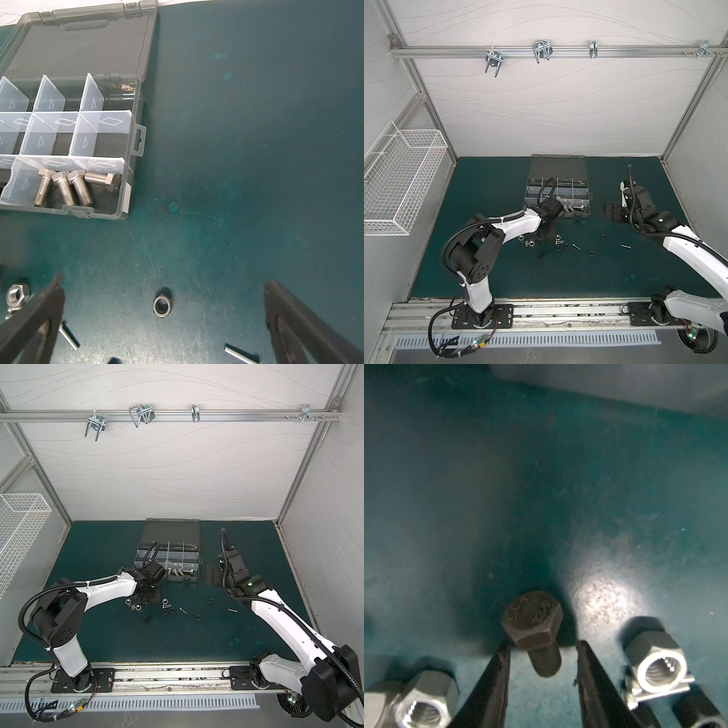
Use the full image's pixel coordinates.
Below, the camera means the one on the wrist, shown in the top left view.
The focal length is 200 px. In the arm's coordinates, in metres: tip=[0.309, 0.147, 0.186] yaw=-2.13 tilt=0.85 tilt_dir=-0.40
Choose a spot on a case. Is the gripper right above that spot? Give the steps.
Case: pixel (134, 103)
Where the gripper would land: (183, 271)
Error right in the picture ≈ -0.058 m
Error up in the picture ≈ 0.207 m
Picture right, in the arm's axes = (cos(yaw), sin(yaw)) = (cos(-2.13), sin(-2.13)) = (-0.531, -0.848)
Picture up, in the arm's axes = (-sin(yaw), cos(yaw)) = (0.848, -0.531)
Move = error right × picture right + error up × picture up = -0.058 × (-0.531, -0.848) + 0.207 × (0.848, -0.531) = (0.206, -0.061) m
Target = tip + move = (0.309, 0.147) + (0.206, -0.061) = (0.515, 0.086) m
Distance to move = √(0.206² + (-0.061)²) = 0.215 m
Lined up (within 0.02 m)? 0.215 ≥ 0.02, so no
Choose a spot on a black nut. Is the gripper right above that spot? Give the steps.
Black nut: pixel (163, 304)
Where the gripper would land: (183, 271)
Error right in the picture ≈ -0.027 m
Error up in the picture ≈ -0.034 m
Picture right, in the arm's axes = (cos(yaw), sin(yaw)) = (cos(-2.13), sin(-2.13)) = (-0.531, -0.848)
Picture up, in the arm's axes = (-sin(yaw), cos(yaw)) = (0.848, -0.531)
Move = error right × picture right + error up × picture up = -0.027 × (-0.531, -0.848) + (-0.034) × (0.848, -0.531) = (-0.014, 0.041) m
Target = tip + move = (0.309, 0.147) + (-0.014, 0.041) = (0.295, 0.188) m
Distance to move = √((-0.014)² + 0.041²) = 0.043 m
Lined up (within 0.02 m)? 0.043 ≥ 0.02, so no
